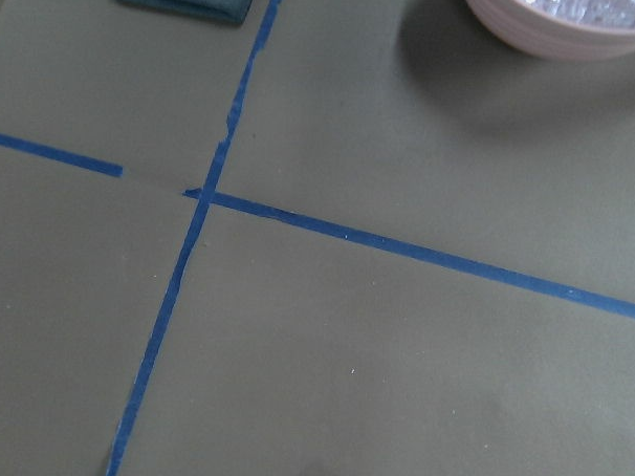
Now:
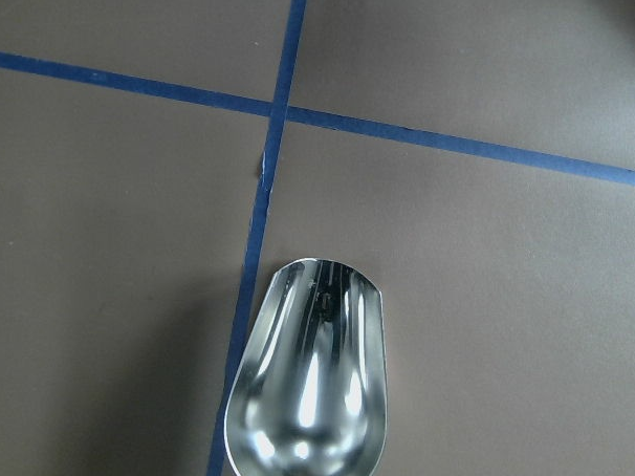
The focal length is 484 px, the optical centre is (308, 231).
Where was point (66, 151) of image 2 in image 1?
[547, 363]
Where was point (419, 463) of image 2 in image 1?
out of view
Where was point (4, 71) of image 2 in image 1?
[492, 283]
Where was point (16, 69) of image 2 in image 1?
[502, 282]
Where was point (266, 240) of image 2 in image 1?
out of view
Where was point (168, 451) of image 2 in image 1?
out of view
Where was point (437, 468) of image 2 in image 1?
out of view
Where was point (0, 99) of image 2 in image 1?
[487, 308]
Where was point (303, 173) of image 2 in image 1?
out of view
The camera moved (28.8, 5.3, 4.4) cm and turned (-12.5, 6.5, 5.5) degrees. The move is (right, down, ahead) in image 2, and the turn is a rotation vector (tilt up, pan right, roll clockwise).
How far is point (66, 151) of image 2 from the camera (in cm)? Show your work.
Same point in image 1: (547, 363)
Lens distortion: small
With the camera's turn undone = (547, 363) rotated by (12.5, -6.5, -5.5) degrees = (482, 232)
Disparity in x = 482 - 66 = 416 px
Pixels from centre = 482 - 308 = 174 px
Depth = (focal length * move right - pixels from centre * move ahead) / disparity = (484 * 28.8 - 174 * 4.4) / 416 = (13939.2 - 765.6) / 416 = 13173.6 / 416 = 31.7 cm
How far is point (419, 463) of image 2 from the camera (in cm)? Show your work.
Same point in image 1: out of view, so can't triangulate
Estimated depth ~ 33.2 cm
